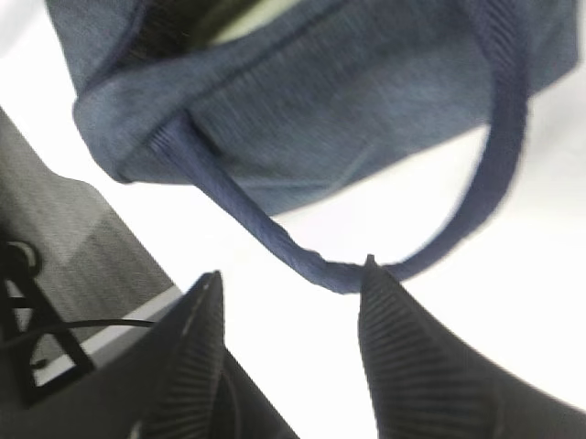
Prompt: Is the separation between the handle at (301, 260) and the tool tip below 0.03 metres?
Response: no

